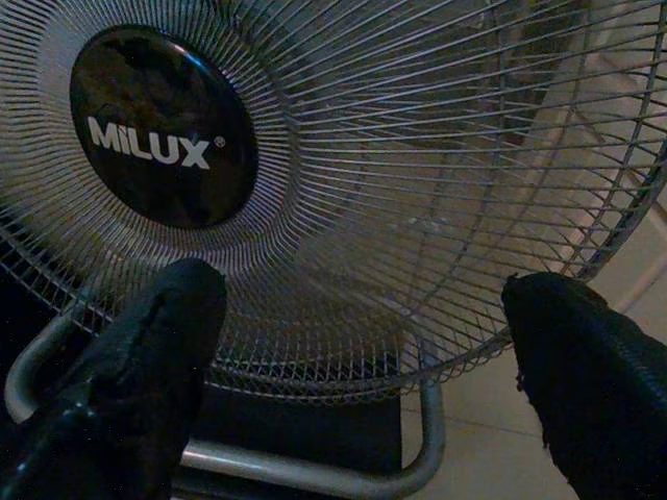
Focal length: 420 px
Query: Which one is farther, camera-wise: pixel (353, 243) or pixel (115, 151)?
Result: Pixel (353, 243) is further away.
Query: Along the viewing direction, how far away is pixel (603, 336)?
Result: Close to 7.2 centimetres.
Query: From this vantage point, how far off is pixel (238, 217)?
Result: It's about 19.6 centimetres away.
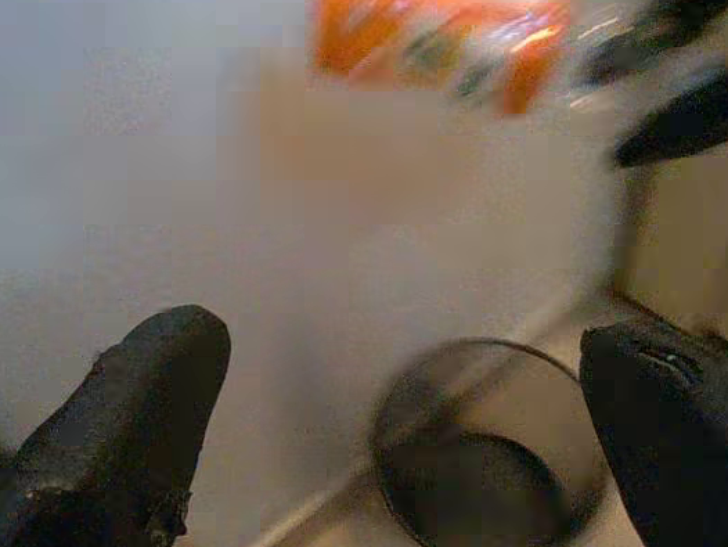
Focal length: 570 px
Query: Which one is farther, camera-wise: pixel (25, 273) or pixel (494, 493)?
Result: Pixel (494, 493) is further away.
Query: Along the viewing direction, how far away is pixel (515, 465)?
Result: Close to 81.4 centimetres.
Query: From this vantage point, how far off is pixel (173, 144)?
Result: It's about 34.5 centimetres away.
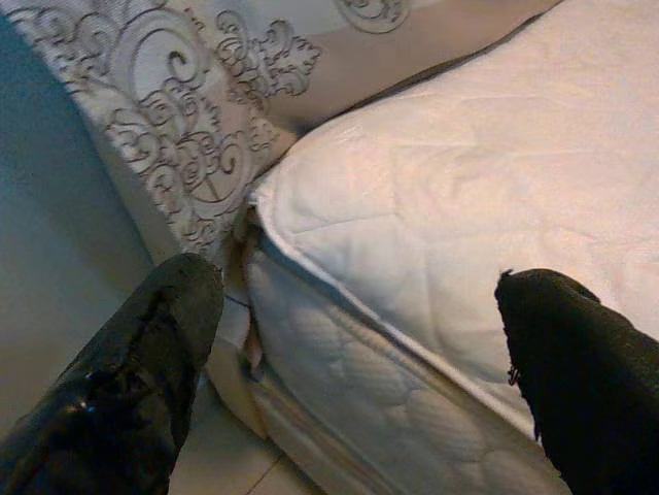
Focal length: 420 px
Query: Which one is farther, camera-wise: pixel (516, 202) or pixel (245, 374)?
Result: Pixel (245, 374) is further away.
Query: Along the viewing direction, how far away is pixel (165, 442)?
Result: Close to 6.6 centimetres.
Query: From this vantage point, how far off is pixel (264, 337)?
Result: It's about 48.3 centimetres away.
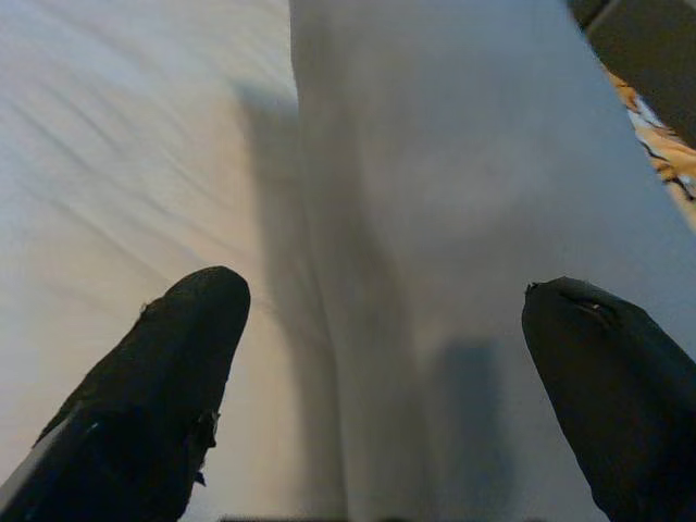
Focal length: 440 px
Query: Which one is farther, camera-wise: pixel (350, 280) or pixel (41, 238)?
Result: Pixel (41, 238) is further away.
Query: Along the viewing direction, how far away is pixel (425, 351)?
Result: Close to 14.0 centimetres.
Query: From this vantage point, how far off is pixel (659, 402)?
Result: It's about 6.3 centimetres away.
